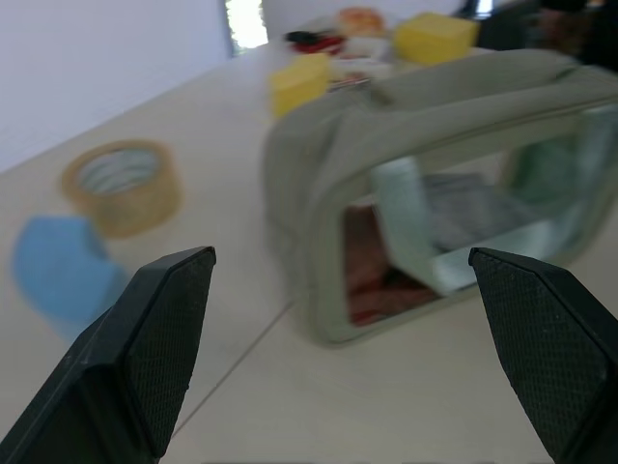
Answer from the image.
- 3D dist the surface at x=298, y=164 to the surface at x=542, y=286: 6.7 in
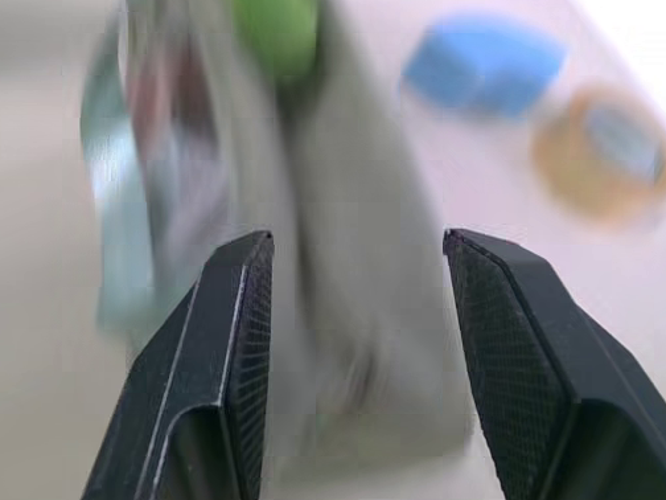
- 3D dist the surface at x=188, y=324 to the surface at x=176, y=400: 0.5 in
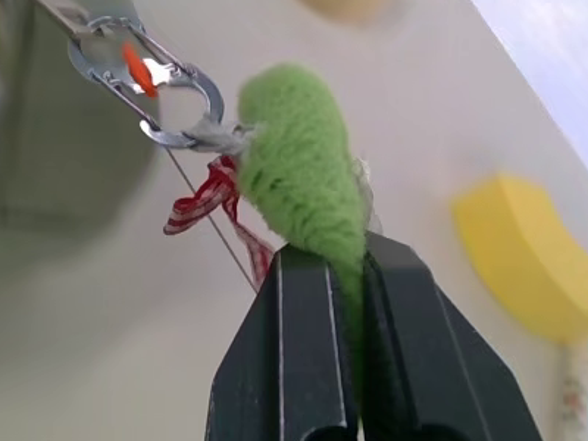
- 3D dist the surface at x=394, y=381 to the surface at x=281, y=202: 1.3 in
